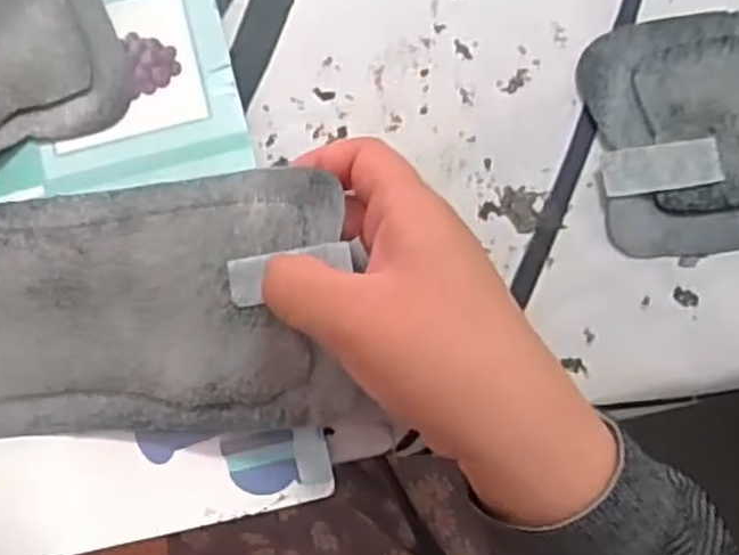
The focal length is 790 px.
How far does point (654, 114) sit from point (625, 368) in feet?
0.35

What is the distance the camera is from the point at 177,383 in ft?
0.96

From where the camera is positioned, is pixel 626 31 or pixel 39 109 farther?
pixel 626 31

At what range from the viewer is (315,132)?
0.35 metres

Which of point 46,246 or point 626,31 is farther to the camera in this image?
point 626,31

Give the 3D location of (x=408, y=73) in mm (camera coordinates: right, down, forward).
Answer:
(14, -88, 358)

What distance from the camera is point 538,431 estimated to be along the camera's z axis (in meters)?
0.25

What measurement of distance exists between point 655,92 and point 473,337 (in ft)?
0.55

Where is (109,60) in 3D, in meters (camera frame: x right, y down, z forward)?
(-0.112, -0.093, 0.331)

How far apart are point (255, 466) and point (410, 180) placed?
0.418 feet

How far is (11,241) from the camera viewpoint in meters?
0.30

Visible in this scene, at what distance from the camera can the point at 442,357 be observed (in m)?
0.26

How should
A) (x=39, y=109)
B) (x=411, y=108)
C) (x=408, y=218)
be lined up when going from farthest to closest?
(x=411, y=108)
(x=39, y=109)
(x=408, y=218)

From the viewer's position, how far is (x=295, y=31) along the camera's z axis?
0.35 m

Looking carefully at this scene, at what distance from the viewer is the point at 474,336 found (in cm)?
25.9

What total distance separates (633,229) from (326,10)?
16.2 centimetres

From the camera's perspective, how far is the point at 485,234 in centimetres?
35.5

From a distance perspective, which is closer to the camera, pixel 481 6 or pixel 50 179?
pixel 50 179

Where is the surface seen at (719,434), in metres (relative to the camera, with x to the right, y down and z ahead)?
(0.608, 0.285, 1.522)

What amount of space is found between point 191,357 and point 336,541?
210mm

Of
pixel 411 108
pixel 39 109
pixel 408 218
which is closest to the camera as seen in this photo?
pixel 408 218

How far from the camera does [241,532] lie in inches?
17.65

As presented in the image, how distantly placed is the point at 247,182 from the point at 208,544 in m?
0.23
